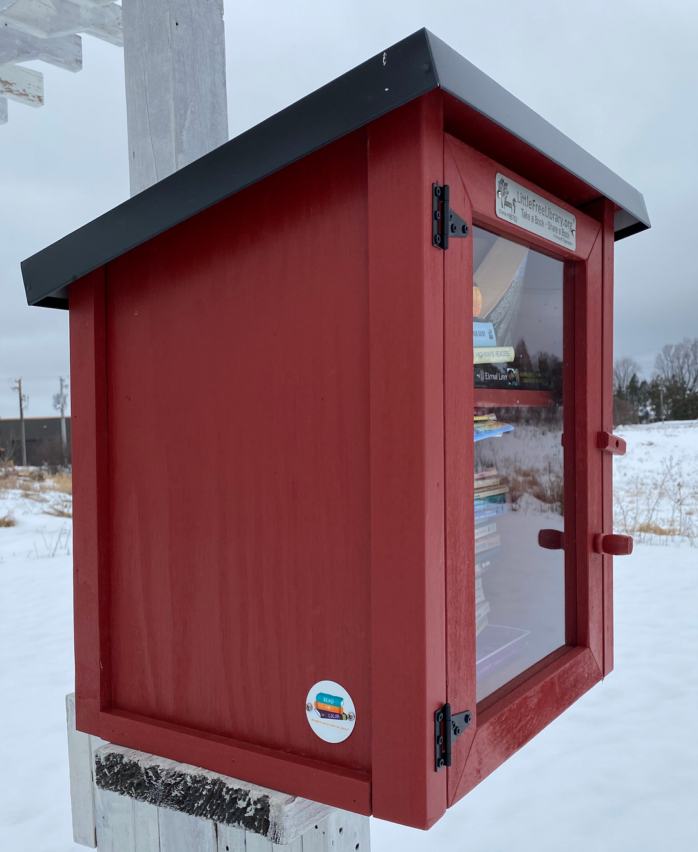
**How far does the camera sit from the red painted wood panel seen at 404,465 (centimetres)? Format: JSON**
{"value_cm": 70}

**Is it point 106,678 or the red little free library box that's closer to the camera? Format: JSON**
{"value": "red little free library box"}

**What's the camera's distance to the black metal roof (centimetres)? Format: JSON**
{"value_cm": 70}

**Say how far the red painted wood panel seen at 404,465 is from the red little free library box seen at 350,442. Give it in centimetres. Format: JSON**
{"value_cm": 5}

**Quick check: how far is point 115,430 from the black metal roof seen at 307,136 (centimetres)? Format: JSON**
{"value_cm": 33}

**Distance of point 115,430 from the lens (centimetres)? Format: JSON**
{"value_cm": 88}

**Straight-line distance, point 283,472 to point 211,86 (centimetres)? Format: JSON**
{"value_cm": 47}

